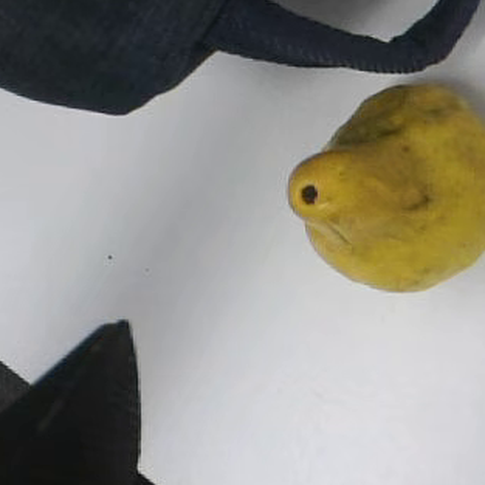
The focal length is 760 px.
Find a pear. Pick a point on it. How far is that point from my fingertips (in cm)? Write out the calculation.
Where the fingertips would meet: at (323, 373), depth ~ 12.1 cm
Pear: at (400, 203), depth ~ 23.0 cm
Forward = object depth - fingertip depth = 23.0 - 12.1 = 10.9 cm
Right of the fingertips ~ 2.2 cm
Down from the fingertips ~ -2.8 cm
Total distance = sqrt(forward**2 + right**2 + down**2) = sqrt(10.9**2 + 2.2**2 + (-2.8)**2) = 11.5 cm
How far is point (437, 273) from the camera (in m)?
0.251
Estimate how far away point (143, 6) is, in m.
0.167
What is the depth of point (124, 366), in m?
0.110
